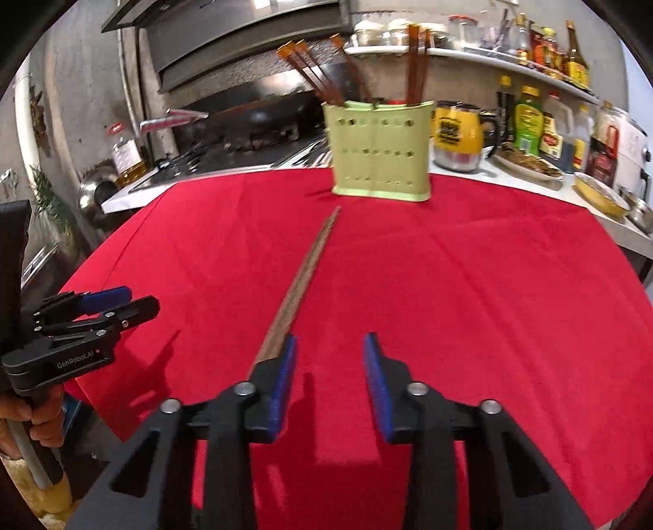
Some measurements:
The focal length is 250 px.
How far is it from the loose chopsticks at (304, 281) over to the cloth at (469, 285)? Roughly is fine. Tell me briefly. Answer: Just about 6 inches.
Which one is closer to the lens, the holder at (381, 153) or the loose chopsticks at (304, 281), in this image? Answer in a sentence. Answer: The loose chopsticks are closer to the camera.
Distance of pixel (498, 215) from the lens? Roughly is fine. Tell me briefly. Answer: Somewhere near 11 inches.
What's the as-the-crow-flies distance from pixel (313, 376) to the holder at (381, 153)? Roughly is fine. Answer in a sentence. Answer: The distance is about 11 inches.
